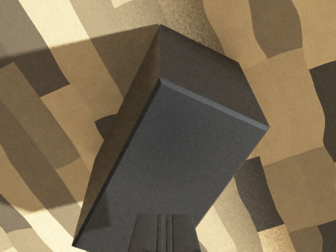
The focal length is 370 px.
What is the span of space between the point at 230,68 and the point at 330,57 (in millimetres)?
60

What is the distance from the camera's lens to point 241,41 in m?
0.189

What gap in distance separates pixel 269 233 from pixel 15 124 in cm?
18.5

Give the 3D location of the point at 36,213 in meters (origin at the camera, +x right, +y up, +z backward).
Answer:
(-0.088, -0.059, -0.249)

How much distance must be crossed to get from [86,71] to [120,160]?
0.243 ft

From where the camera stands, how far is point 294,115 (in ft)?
0.697

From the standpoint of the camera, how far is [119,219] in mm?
158

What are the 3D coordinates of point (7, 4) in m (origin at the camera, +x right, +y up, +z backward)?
(-0.077, 0.059, -0.179)

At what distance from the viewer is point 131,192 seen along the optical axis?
0.150 metres

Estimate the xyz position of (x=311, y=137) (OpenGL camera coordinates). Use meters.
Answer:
(0.086, -0.007, -0.220)

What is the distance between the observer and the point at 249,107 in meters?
0.143

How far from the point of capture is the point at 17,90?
0.202 metres

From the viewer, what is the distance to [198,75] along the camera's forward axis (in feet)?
0.479

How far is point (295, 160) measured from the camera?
0.750ft

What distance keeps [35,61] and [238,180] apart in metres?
0.140

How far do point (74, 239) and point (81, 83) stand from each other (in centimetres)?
8.2

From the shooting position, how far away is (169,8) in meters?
0.181

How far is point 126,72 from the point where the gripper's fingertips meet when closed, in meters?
0.099

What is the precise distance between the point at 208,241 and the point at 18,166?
0.140m
